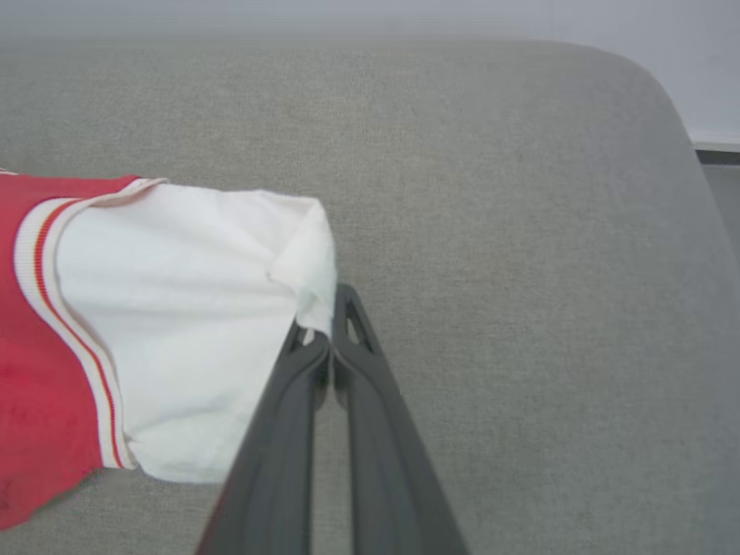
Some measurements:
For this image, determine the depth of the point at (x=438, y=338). 9.8 inches
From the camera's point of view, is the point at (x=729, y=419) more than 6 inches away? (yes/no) yes
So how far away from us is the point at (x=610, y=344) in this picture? 10.3 inches
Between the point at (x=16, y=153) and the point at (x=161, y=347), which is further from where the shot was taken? the point at (x=16, y=153)
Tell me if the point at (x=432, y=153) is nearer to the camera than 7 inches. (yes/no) no
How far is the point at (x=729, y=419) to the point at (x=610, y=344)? 3.4 inches
